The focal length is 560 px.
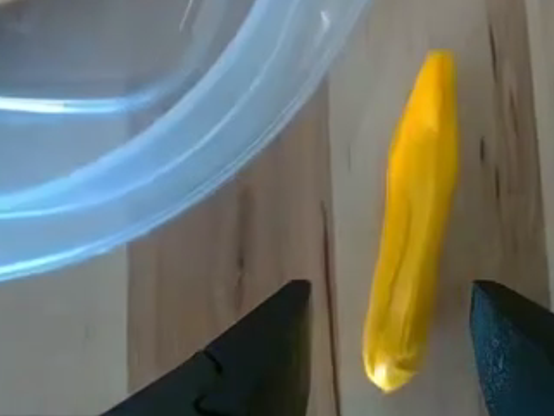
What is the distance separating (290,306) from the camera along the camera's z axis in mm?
93

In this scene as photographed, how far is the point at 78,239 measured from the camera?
4.65 inches

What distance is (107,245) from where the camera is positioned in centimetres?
11.8

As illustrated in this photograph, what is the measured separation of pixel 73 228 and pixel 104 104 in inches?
1.03

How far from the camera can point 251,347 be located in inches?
3.03

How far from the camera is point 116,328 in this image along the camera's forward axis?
118 millimetres

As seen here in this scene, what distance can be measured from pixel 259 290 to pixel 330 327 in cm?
1.6

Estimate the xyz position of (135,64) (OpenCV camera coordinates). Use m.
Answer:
(-0.029, -0.030, 0.120)

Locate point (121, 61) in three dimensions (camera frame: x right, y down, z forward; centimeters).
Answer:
(-3.1, -3.0, 12.1)

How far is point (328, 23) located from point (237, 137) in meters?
0.030

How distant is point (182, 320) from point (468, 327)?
5.7cm

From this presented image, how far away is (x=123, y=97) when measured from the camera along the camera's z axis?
0.393ft

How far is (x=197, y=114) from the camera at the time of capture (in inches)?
4.50

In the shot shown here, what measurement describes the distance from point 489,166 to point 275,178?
1.71 inches

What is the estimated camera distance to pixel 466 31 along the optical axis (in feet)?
0.368

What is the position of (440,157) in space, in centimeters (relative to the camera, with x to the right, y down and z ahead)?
(3.1, -0.9, 10.1)

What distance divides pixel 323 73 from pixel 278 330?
0.186 ft

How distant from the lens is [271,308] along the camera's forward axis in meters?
0.092
